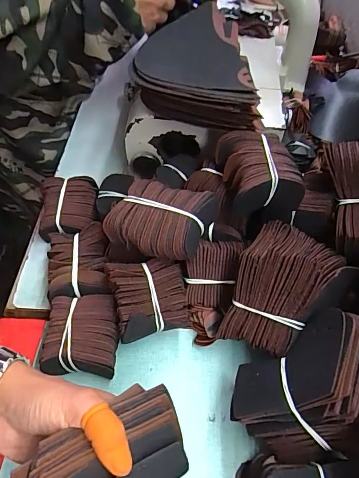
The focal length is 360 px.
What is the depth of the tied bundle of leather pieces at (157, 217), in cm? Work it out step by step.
Edge pixels: (96, 205), (211, 230)
Actual size ≈ 13.6 cm
Apparent size = sqrt((211 - 96)^2 + (230 - 205)^2) = 118 px
Depth = focal length * actual size / apparent size = 360 * 13.6 / 118 = 41.5 cm
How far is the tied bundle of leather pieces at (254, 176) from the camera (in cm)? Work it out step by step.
Edge pixels: (222, 176), (301, 176)
Actual size ≈ 9.5 cm
Apparent size = 301 - 222 = 79 px
Depth = focal length * actual size / apparent size = 360 * 9.5 / 79 = 43.3 cm
